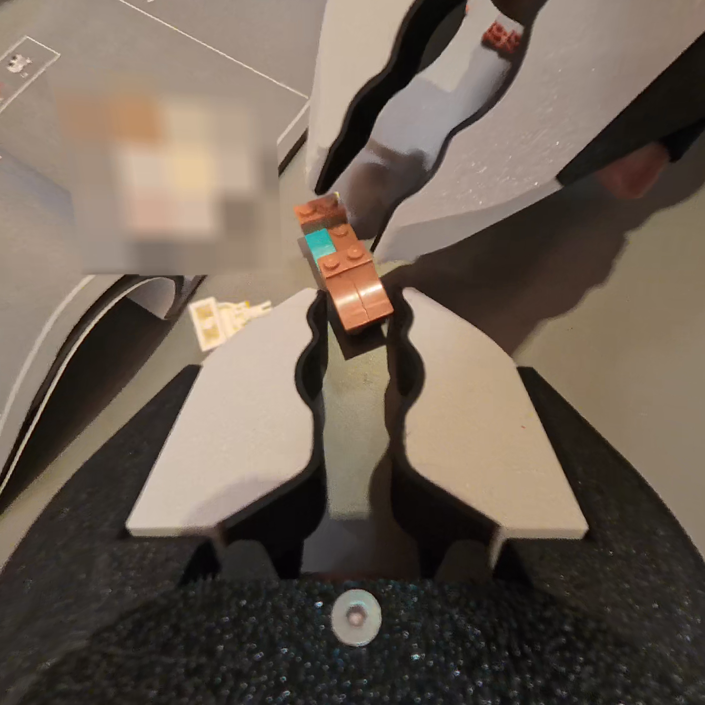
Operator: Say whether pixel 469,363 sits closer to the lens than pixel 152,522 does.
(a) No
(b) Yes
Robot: (a) No
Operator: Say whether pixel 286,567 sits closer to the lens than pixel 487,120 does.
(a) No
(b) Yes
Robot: (a) No
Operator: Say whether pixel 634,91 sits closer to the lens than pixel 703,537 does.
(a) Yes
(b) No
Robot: (a) Yes
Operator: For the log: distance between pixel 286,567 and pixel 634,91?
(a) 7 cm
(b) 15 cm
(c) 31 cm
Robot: (b) 15 cm
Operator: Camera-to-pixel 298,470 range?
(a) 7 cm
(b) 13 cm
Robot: (a) 7 cm
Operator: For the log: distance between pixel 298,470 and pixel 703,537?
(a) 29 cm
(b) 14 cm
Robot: (b) 14 cm
